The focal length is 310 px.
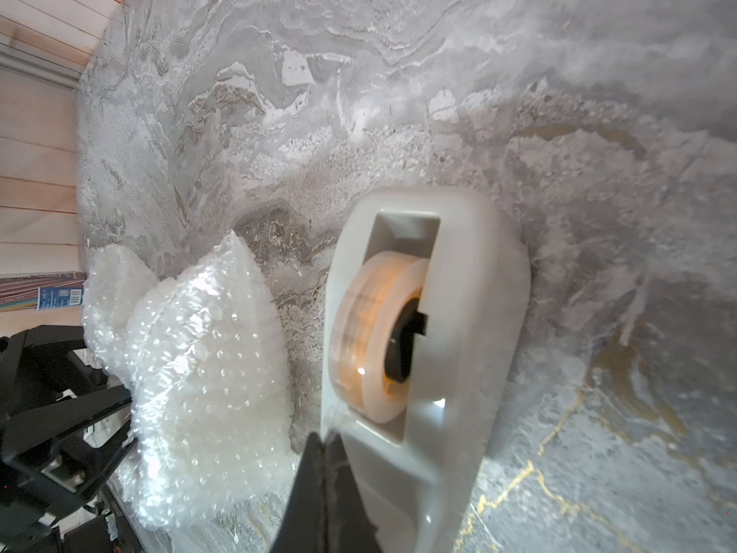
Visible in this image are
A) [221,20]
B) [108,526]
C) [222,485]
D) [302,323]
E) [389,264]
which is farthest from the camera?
[108,526]

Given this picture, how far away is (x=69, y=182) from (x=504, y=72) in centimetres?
83.9

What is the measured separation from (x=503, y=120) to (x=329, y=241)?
0.341 feet

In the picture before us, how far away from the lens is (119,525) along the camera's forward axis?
16.98 inches

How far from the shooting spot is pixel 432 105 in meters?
0.151

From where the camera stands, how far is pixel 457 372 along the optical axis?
8.9 centimetres

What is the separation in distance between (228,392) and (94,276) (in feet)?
0.330

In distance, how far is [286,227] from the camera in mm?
210

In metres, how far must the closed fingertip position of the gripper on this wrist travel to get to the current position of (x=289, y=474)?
0.122

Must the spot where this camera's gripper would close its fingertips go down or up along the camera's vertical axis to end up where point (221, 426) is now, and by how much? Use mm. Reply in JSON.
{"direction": "down", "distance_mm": 20}

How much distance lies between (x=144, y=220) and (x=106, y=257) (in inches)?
9.78

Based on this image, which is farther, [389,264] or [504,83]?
[504,83]

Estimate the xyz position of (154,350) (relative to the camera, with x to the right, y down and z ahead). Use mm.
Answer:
(-96, 31, 127)

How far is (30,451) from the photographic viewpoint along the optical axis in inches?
5.13

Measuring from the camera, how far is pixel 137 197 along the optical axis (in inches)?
14.68

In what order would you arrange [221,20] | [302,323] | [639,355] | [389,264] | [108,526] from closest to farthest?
[389,264]
[639,355]
[302,323]
[221,20]
[108,526]

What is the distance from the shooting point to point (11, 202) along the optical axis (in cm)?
50.9

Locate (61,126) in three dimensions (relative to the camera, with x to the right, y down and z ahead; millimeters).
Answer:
(-649, -295, 565)

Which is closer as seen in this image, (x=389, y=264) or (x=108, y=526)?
(x=389, y=264)

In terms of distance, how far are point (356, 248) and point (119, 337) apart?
132mm

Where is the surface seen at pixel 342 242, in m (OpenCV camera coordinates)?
(-0.011, -0.012, 0.117)

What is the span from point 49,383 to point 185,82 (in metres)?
0.274

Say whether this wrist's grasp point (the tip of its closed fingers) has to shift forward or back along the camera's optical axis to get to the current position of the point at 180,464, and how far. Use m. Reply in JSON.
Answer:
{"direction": "forward", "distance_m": 0.039}

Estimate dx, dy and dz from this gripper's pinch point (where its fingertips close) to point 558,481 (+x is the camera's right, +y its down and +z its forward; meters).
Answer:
(0.084, 0.023, 0.035)

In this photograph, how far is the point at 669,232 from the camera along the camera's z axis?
11.2cm

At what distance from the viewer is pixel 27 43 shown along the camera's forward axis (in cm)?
48.7

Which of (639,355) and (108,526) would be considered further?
(108,526)
